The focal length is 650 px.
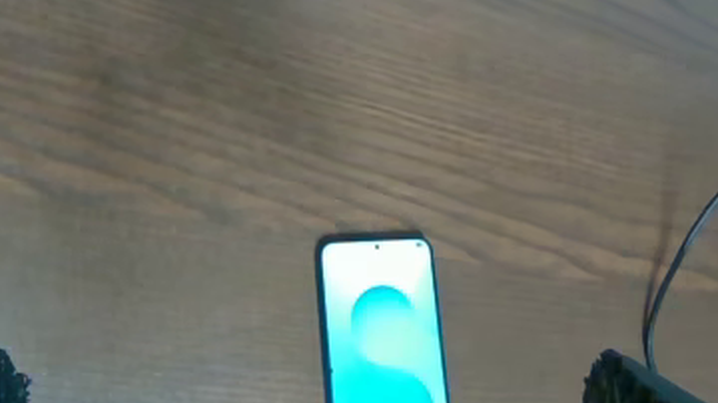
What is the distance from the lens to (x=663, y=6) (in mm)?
564

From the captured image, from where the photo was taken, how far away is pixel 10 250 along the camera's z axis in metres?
0.311

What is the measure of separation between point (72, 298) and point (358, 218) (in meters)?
0.168

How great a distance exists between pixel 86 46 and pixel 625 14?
424 mm

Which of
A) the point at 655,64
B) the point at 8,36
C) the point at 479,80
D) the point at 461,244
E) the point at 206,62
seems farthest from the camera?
the point at 655,64

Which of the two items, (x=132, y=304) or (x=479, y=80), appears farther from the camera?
(x=479, y=80)

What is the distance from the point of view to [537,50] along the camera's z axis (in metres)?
0.491

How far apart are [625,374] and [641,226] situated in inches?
17.63

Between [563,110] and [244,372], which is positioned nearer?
[244,372]

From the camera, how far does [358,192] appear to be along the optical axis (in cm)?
40.2

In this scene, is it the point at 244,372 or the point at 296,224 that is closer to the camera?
the point at 244,372

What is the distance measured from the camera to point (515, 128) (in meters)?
0.466

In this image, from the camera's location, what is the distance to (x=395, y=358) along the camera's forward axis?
0.384 m

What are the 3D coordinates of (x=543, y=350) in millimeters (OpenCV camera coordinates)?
(120, 97, 442)

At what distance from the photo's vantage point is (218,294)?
354 millimetres

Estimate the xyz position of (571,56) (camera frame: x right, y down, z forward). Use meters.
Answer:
(0.162, -0.112, 0.505)

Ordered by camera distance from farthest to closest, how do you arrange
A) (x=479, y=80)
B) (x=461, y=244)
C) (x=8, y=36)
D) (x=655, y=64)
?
(x=655, y=64)
(x=479, y=80)
(x=461, y=244)
(x=8, y=36)

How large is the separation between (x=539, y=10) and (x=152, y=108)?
30.7 cm

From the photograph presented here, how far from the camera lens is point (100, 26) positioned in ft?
1.147

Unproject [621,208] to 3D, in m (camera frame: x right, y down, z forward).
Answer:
(0.193, 0.004, 0.496)

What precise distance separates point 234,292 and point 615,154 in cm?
31.3

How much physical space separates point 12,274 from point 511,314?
300mm

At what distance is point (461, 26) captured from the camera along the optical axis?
0.463 metres
